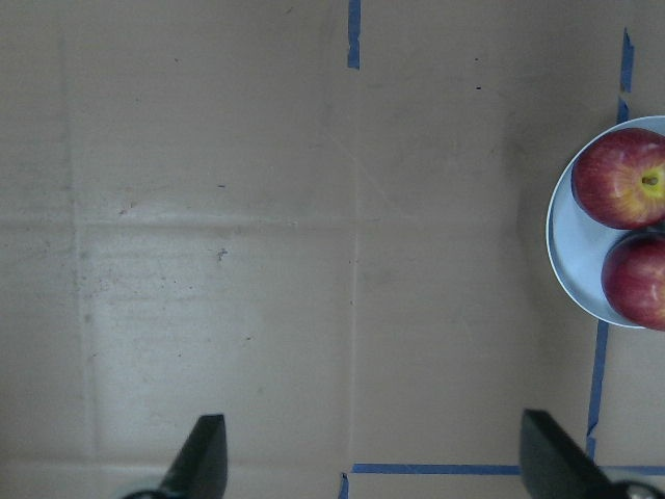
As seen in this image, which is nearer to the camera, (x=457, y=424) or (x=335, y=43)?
(x=335, y=43)

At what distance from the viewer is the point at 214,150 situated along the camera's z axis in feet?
1.38

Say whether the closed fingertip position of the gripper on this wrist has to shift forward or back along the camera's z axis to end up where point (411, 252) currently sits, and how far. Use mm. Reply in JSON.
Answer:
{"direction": "forward", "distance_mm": 272}

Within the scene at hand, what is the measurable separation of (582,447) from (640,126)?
30.0cm

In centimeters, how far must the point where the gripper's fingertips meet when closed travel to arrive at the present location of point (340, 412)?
30.9

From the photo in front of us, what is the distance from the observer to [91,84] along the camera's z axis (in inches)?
16.20

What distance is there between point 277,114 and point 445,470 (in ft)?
1.20

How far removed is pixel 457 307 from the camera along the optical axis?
0.44 m

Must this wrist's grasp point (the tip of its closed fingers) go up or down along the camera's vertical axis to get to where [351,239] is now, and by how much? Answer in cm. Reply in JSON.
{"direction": "up", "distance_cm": 6.6}

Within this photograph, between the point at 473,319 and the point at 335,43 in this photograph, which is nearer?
the point at 335,43

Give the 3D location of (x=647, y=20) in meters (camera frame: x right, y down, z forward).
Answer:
(0.262, -0.192, 0.404)

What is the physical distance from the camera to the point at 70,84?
1.350 ft

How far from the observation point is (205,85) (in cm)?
41.2

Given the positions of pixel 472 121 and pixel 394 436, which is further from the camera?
pixel 394 436

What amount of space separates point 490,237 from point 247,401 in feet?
0.89

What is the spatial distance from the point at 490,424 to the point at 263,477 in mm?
224

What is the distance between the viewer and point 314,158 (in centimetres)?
42.0

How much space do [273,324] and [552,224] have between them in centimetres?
26.3

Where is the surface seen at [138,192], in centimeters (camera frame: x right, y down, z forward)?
(-17.7, -4.7, 42.4)

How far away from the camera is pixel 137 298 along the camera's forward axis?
43.8cm

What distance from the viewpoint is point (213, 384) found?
0.45 metres

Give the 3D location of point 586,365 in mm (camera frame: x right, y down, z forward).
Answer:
(231, 111, 447)

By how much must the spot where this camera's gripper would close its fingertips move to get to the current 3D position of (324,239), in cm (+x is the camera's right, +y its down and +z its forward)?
(-2.3, -6.6, 27.1)

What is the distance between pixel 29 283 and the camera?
17.17 inches

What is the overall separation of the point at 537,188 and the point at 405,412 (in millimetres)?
238
